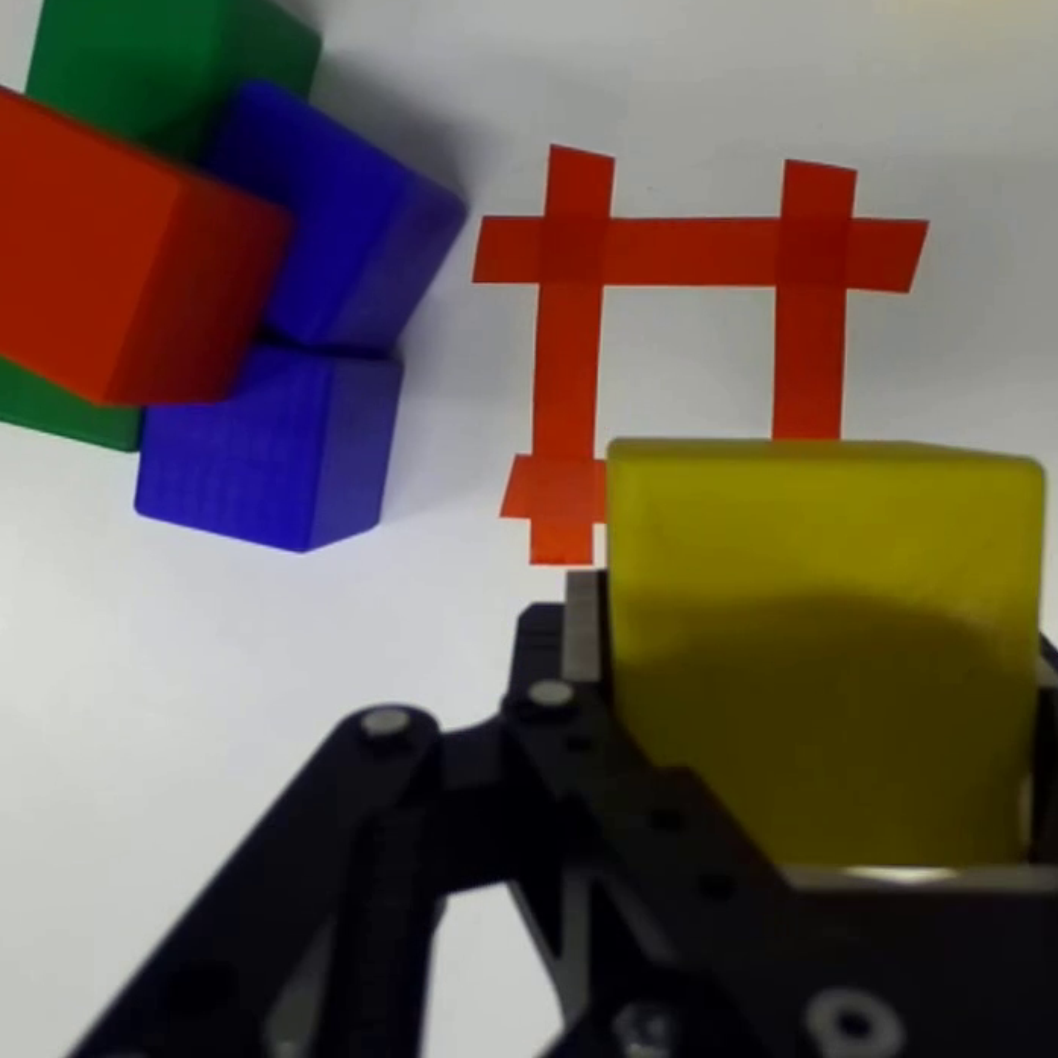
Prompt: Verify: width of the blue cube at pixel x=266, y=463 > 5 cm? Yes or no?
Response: Yes

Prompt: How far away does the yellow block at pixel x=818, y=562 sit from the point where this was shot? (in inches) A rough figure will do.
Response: 5 in

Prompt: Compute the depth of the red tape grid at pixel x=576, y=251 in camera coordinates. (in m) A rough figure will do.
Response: 0.29 m

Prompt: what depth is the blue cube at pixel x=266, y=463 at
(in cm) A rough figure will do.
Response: 26 cm

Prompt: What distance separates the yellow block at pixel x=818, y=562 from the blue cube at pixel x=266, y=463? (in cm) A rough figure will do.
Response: 17 cm

